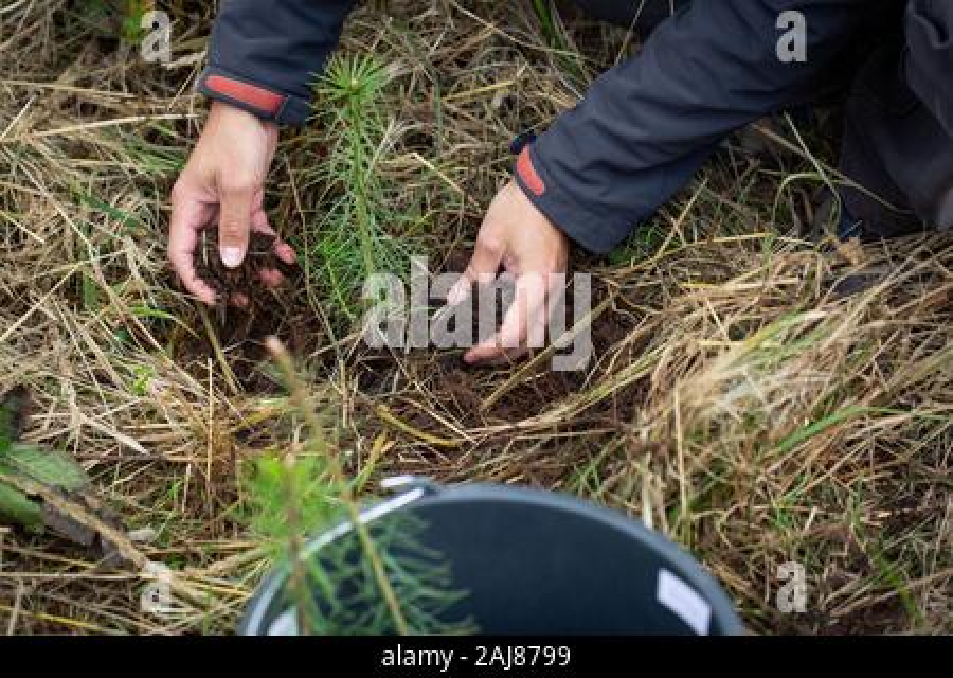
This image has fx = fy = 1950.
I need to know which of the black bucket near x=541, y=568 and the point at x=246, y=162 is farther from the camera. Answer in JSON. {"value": "point at x=246, y=162"}
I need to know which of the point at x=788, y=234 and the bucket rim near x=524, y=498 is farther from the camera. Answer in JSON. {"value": "point at x=788, y=234"}
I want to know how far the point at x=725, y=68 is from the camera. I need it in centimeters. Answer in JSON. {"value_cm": 162.3}
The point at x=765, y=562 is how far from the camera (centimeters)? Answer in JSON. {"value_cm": 146.7}
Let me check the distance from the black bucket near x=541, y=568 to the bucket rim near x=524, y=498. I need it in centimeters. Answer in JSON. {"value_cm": 6.4}
